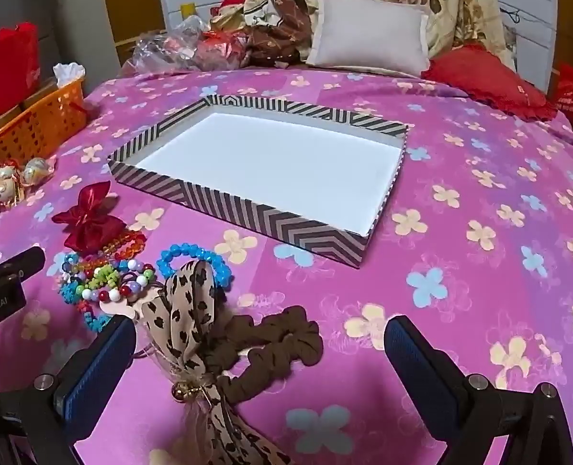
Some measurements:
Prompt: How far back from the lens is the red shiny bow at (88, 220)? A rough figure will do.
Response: The depth is 10 inches.

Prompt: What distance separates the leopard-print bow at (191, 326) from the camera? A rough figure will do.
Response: It's 6 inches away.

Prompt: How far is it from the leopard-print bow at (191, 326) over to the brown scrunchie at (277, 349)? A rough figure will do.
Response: About 2 inches.

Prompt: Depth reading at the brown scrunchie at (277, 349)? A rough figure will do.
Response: I'd say 7 inches.

